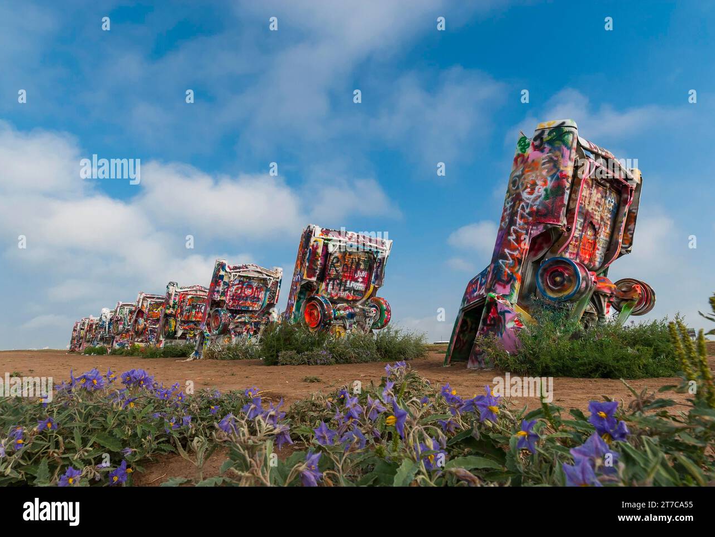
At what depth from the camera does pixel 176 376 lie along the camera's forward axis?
28.1ft

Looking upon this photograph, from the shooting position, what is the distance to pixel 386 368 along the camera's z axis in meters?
2.28

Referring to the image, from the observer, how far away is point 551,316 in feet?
26.1

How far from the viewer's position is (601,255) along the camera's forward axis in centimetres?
953

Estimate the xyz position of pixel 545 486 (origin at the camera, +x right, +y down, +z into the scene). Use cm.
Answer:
(43, 50, 91)

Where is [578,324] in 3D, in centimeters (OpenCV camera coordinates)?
(437, 110, 777)

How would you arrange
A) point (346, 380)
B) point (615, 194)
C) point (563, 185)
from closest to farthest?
point (346, 380), point (563, 185), point (615, 194)

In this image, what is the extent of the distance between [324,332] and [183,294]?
53.6ft

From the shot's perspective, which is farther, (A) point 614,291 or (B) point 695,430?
(A) point 614,291

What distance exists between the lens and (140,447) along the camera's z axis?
2.26 meters

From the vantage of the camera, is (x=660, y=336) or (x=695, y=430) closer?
(x=695, y=430)

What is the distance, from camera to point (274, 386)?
581 cm

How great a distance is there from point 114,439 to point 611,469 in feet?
7.76

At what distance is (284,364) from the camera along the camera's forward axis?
12.5 metres

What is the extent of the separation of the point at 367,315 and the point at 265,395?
1290cm

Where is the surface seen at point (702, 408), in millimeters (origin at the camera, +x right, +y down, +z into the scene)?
(880, 357, 1005)

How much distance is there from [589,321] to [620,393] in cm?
509

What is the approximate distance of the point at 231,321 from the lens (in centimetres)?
1991

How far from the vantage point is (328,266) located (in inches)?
645

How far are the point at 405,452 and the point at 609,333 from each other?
319 inches

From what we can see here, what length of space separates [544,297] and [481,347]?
177 cm
